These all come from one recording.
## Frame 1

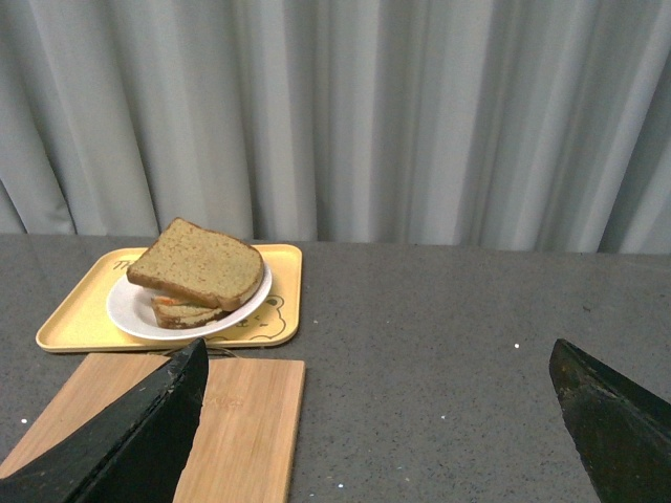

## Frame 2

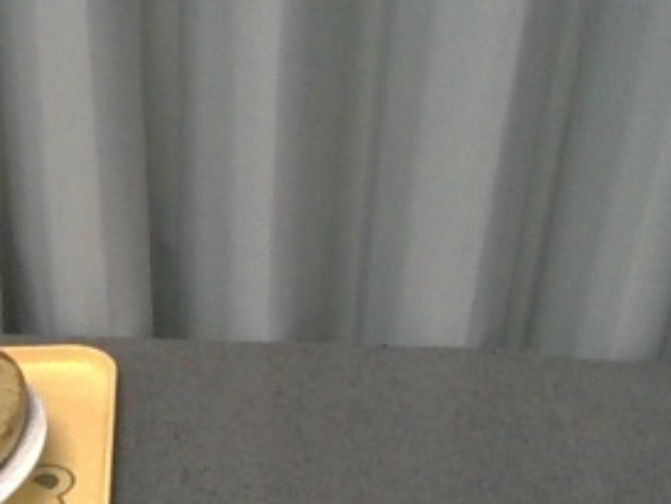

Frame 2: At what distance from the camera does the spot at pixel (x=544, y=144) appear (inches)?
27.6 inches
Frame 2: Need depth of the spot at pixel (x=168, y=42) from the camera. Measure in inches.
26.2 inches
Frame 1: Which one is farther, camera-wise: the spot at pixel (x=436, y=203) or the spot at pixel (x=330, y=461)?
The spot at pixel (x=436, y=203)
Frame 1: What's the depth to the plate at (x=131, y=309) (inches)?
20.1 inches
